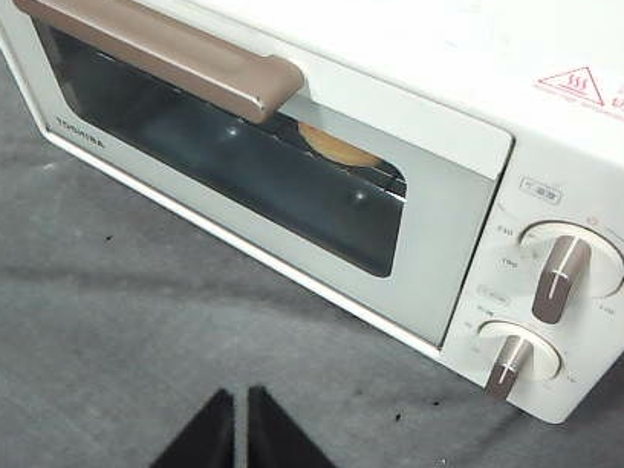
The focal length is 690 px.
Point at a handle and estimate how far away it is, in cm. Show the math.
Pixel: (156, 42)
Edge pixels: (142, 71), (166, 17)
Size in pixels = sqrt((166 - 142)^2 + (71 - 17)^2) = 59 px
Actual size ≈ 2.5 cm
Depth = focal length * actual size / size in pixels = 690 * 2.5 / 59 = 29.2 cm
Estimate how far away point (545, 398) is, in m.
0.324
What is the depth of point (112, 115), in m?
0.436
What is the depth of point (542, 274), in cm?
23.8
